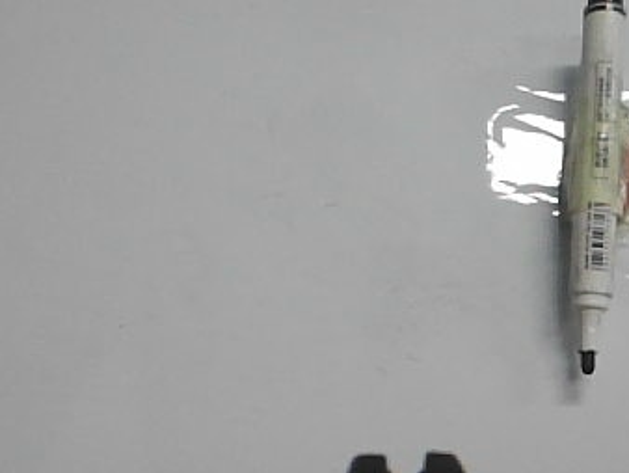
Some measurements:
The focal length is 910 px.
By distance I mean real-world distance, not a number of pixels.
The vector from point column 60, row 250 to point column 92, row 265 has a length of 1.4cm.
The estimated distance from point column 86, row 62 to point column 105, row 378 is 13.0cm.
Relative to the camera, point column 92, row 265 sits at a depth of 34.3cm.
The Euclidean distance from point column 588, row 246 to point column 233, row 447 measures 13.8cm.
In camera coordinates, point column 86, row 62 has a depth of 37.8cm.
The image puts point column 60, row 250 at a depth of 34.7cm.
